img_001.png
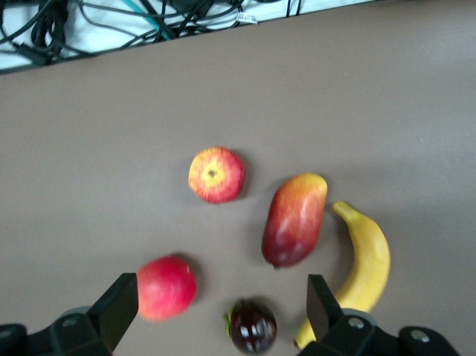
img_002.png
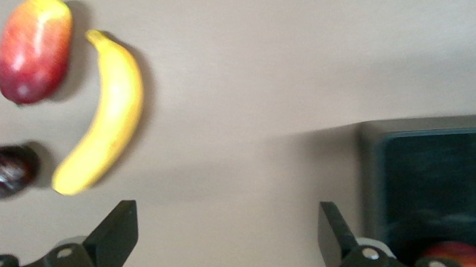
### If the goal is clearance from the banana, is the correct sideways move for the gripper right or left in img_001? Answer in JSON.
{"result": "left"}

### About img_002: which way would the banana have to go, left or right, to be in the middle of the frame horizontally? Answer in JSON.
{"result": "right"}

